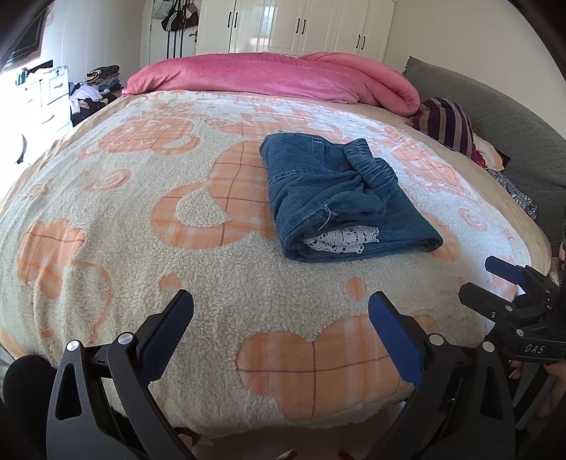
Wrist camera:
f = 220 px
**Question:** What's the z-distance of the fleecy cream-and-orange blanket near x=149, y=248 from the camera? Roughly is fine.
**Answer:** 16 centimeters

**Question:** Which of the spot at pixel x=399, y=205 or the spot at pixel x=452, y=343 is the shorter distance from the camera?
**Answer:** The spot at pixel x=452, y=343

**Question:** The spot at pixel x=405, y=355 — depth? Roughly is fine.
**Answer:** 7 centimeters

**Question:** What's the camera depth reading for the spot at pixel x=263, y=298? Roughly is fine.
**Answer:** 15 centimeters

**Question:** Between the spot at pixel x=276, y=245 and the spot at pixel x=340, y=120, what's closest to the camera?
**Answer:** The spot at pixel x=276, y=245

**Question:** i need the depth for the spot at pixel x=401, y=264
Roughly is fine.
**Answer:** 19 centimeters

